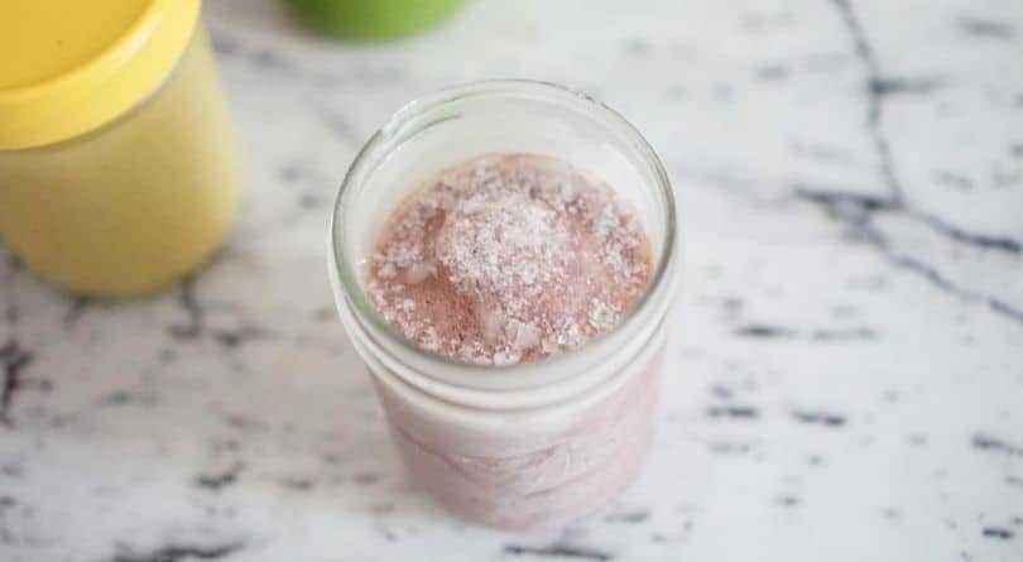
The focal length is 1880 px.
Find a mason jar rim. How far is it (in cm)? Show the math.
Position in the image: (467, 369)
Edges: (336, 293), (670, 182)
Size in pixels = sqrt((670 - 336)**2 + (293 - 182)**2) = 352 px
Real size ~ 8.0 cm
Distance from the camera = focal length * real size / size in pixels = 1880 * 8.0 / 352 = 42.7 cm
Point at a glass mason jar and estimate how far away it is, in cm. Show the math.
Position in the image: (510, 407)
Edges: (484, 85), (533, 524)
Size in pixels = sqrt((533 - 484)**2 + (524 - 85)**2) = 442 px
Real size ~ 10.5 cm
Distance from the camera = focal length * real size / size in pixels = 1880 * 10.5 / 442 = 44.7 cm
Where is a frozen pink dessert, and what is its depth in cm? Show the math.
Position in the image: (513, 311)
Edges: (500, 157), (533, 526)
Size in pixels = sqrt((533 - 500)**2 + (526 - 157)**2) = 370 px
Real size ~ 8.7 cm
Distance from the camera = focal length * real size / size in pixels = 1880 * 8.7 / 370 = 44.2 cm
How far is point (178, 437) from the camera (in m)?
0.50
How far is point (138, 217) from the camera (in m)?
0.49
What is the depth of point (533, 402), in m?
0.42
